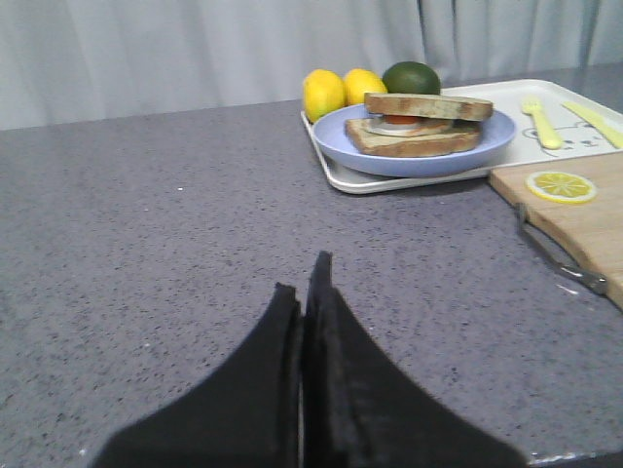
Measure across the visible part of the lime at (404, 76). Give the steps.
Real size: about 7.7 cm
Endpoints: (383, 76), (439, 78)
Apparent size = sqrt((439 - 383)^2 + (78 - 76)^2) = 56 px
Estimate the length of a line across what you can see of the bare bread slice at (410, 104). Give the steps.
Real size: about 13.7 cm
Endpoints: (364, 101), (492, 110)
Apparent size = sqrt((492 - 364)^2 + (110 - 101)^2) = 128 px
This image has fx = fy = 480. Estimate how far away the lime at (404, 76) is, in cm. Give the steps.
Distance = focal length * real size / apparent size = 480 * 7.7 / 56 = 66.0 cm
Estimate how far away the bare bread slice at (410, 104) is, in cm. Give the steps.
Distance = focal length * real size / apparent size = 480 * 13.7 / 128 = 51.4 cm
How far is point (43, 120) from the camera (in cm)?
74.8
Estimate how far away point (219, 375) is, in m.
0.077
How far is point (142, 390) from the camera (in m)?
0.297
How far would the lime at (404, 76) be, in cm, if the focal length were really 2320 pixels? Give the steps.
Distance = focal length * real size / apparent size = 2320 * 7.7 / 56 = 319.0 cm
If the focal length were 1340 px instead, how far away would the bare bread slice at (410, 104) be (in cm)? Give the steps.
Distance = focal length * real size / apparent size = 1340 * 13.7 / 128 = 143.4 cm
